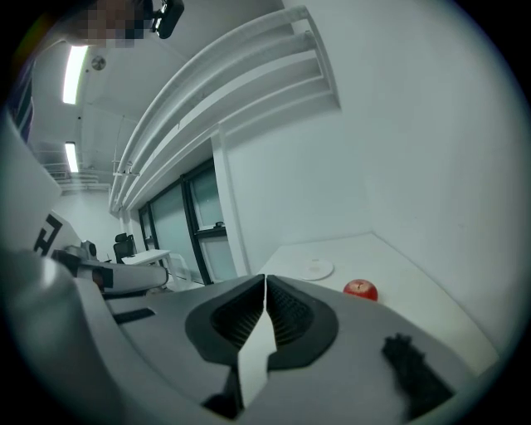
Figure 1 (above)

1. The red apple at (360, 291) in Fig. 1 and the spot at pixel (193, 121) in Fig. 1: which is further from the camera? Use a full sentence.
Of the red apple at (360, 291) in Fig. 1 and the spot at pixel (193, 121) in Fig. 1, the one sitting further away is the spot at pixel (193, 121) in Fig. 1.
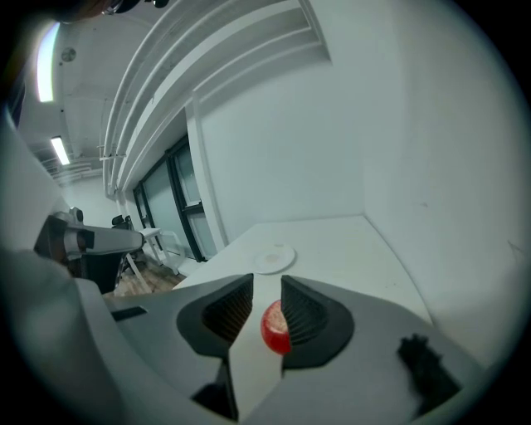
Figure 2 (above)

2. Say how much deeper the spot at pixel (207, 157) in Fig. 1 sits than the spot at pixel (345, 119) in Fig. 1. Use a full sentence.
The extra depth of the spot at pixel (207, 157) in Fig. 1 over the spot at pixel (345, 119) in Fig. 1 is 28.8 in.
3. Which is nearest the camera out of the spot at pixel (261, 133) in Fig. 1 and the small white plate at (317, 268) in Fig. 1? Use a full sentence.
In the comparison between the spot at pixel (261, 133) in Fig. 1 and the small white plate at (317, 268) in Fig. 1, the closer to the camera is the small white plate at (317, 268) in Fig. 1.
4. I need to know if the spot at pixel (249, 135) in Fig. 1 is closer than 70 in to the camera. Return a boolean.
True
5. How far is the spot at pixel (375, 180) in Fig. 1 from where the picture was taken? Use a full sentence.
The picture puts the spot at pixel (375, 180) in Fig. 1 at a depth of 20.1 in.
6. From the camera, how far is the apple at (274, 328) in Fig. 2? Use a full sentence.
The apple at (274, 328) in Fig. 2 has a depth from the camera of 5.0 in.
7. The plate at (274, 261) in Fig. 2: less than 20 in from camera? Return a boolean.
True
